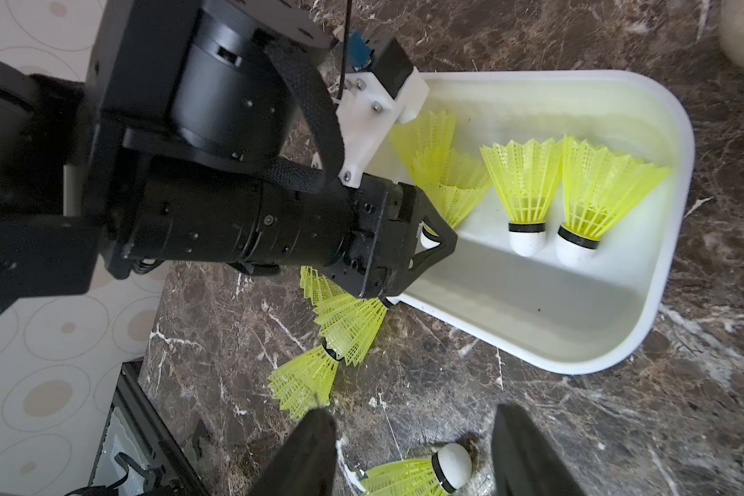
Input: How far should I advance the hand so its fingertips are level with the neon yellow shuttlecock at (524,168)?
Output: About 7 inches along the axis.
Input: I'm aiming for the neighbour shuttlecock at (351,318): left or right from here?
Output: The neighbour shuttlecock at (351,318)? left.
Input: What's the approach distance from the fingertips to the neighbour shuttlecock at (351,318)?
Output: 7 inches along the approach axis.
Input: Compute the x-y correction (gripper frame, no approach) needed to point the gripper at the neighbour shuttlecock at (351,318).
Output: It's 2 inches left and 5 inches down.
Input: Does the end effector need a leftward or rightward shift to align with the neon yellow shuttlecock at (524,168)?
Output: My answer: right.
